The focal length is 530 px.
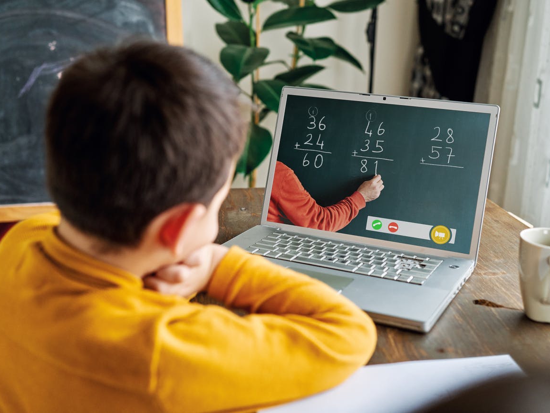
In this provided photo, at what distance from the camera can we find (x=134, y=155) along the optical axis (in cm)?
44

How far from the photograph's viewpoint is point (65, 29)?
159 centimetres

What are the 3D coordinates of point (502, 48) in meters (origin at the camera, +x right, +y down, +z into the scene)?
(0.91, -0.63, 2.13)

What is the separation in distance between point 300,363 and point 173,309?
5.3 inches

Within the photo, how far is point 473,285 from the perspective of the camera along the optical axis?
822 millimetres

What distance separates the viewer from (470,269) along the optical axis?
0.85 m

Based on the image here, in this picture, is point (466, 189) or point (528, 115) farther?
point (528, 115)

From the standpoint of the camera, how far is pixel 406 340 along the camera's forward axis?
659 mm

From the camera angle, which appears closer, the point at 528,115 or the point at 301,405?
the point at 301,405

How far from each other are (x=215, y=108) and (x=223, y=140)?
3 centimetres

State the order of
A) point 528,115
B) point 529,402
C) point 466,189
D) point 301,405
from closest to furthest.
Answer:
point 529,402
point 301,405
point 466,189
point 528,115

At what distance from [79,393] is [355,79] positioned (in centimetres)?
239

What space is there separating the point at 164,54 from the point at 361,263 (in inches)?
19.9

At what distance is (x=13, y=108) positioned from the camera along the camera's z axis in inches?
62.2

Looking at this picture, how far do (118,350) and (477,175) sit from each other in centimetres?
68

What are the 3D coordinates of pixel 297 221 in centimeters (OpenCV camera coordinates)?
(4, 3, 101)

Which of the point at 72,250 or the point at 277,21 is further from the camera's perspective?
the point at 277,21

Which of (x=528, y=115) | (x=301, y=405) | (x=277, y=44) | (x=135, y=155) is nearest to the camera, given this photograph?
(x=135, y=155)

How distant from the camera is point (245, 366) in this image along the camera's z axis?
48cm

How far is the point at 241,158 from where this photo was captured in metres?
2.09

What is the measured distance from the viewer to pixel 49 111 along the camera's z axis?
1.53ft

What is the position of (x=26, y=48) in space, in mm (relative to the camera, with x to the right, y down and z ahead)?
(-725, -460, 1564)

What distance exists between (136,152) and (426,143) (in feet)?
2.10
